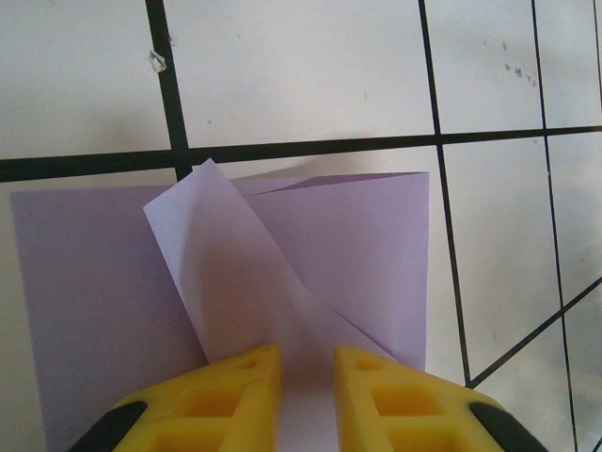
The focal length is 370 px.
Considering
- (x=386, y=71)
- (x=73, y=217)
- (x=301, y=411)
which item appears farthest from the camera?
(x=386, y=71)

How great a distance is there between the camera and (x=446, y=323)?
142 millimetres

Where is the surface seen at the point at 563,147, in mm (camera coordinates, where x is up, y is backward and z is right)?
(47, -215, 155)

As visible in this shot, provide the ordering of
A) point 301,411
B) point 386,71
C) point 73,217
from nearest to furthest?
point 73,217 → point 301,411 → point 386,71

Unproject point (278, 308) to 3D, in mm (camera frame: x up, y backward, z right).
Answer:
(-20, -94, -5)

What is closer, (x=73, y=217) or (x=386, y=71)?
(x=73, y=217)

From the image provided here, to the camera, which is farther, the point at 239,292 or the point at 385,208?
the point at 385,208

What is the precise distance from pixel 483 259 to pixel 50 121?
0.16m

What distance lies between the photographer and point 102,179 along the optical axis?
7.4cm

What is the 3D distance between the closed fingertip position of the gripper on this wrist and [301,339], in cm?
0.6

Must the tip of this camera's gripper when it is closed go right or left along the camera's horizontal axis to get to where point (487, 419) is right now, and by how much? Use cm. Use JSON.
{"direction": "right", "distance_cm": 2.9}

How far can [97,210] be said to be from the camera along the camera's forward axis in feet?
0.24

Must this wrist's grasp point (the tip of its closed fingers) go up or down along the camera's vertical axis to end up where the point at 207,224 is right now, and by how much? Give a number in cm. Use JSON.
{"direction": "up", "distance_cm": 3.5}

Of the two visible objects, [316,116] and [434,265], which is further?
[434,265]

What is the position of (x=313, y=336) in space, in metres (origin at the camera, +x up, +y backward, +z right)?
(-0.028, -0.098, 0.004)

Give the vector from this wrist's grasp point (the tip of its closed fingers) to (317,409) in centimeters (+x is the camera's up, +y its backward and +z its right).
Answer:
(-1.4, -0.5, 0.3)

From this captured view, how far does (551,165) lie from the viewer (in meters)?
0.20

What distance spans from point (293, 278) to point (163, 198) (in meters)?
0.04

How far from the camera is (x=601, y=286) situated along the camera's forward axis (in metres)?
0.25

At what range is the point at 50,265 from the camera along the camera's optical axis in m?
0.07

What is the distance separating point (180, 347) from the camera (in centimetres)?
8.3

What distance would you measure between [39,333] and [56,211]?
0.074 feet

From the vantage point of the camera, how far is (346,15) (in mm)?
114

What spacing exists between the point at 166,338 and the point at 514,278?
0.529ft

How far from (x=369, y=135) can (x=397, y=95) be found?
21mm

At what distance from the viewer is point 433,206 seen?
0.453ft

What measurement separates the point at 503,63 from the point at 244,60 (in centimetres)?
14.1
